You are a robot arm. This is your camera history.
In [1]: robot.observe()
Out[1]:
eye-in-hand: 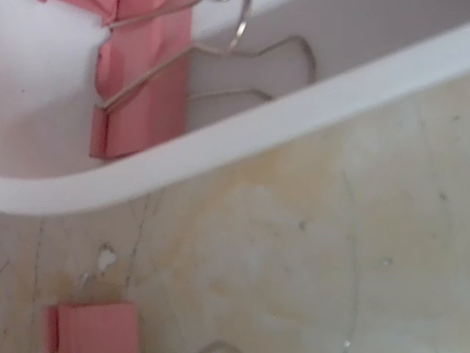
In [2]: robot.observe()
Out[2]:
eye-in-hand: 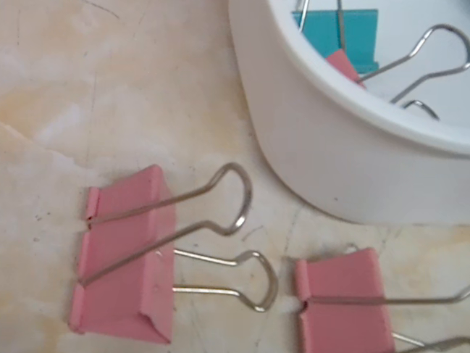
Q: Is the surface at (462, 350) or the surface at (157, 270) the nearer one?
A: the surface at (157, 270)
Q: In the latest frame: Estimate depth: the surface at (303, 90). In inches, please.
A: about 6.7 inches
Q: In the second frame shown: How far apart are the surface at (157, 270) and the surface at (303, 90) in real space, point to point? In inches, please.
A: about 2.8 inches
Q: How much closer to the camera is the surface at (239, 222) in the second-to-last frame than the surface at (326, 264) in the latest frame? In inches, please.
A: 1.6 inches
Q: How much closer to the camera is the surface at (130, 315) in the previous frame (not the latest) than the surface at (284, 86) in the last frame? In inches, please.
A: 1.9 inches
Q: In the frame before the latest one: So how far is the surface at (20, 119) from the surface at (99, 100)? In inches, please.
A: about 1.0 inches
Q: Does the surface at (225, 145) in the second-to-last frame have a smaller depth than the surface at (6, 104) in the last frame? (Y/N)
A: Y
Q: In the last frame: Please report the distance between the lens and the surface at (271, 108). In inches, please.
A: about 7.5 inches
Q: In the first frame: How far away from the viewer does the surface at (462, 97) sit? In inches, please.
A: about 5.8 inches
